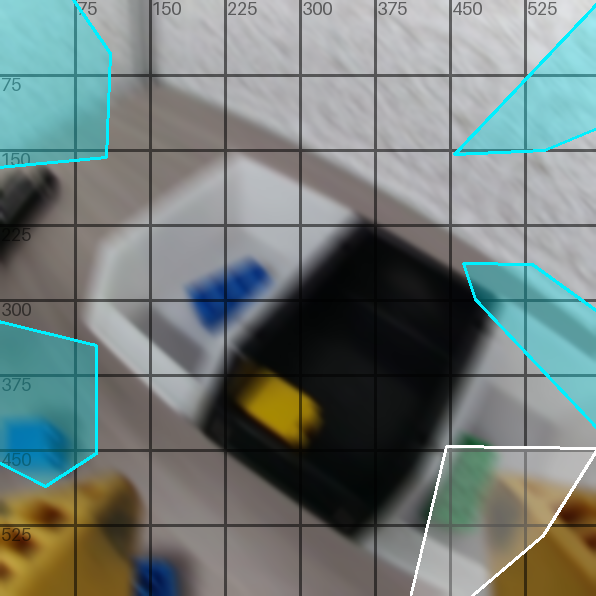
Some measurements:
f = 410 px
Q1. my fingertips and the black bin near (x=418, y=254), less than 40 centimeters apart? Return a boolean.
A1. True

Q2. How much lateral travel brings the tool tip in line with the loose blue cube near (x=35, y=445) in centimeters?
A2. Left 18.9 centimeters.

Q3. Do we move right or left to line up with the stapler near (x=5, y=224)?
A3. Left.

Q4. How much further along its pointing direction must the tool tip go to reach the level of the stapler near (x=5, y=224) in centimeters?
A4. Approximately 27.0 centimeters.

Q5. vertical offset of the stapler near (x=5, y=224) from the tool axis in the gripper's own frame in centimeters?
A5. Up 0.6 centimeters.

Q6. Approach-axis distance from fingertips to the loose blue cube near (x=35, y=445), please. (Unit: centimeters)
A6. Approximately 8.4 centimeters.

